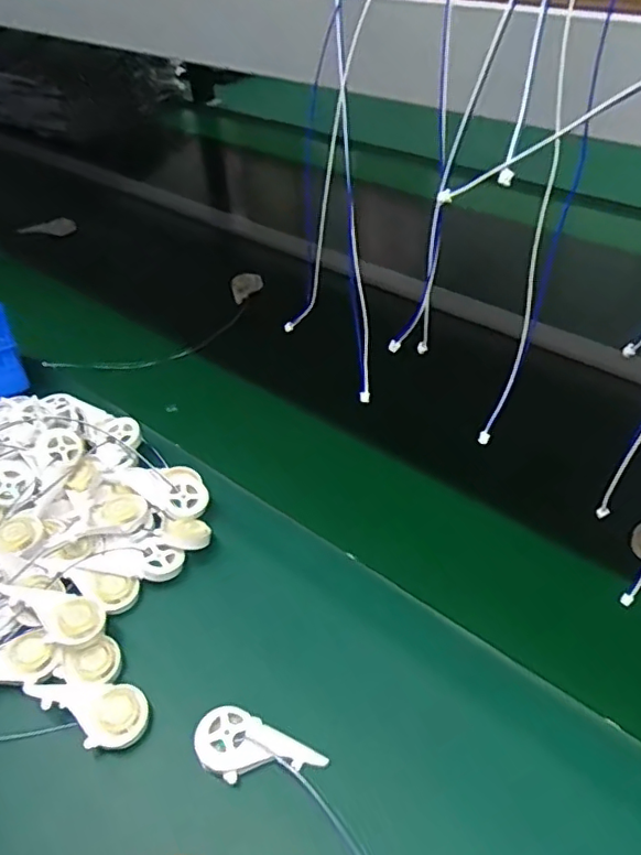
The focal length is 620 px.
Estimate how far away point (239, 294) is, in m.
0.859
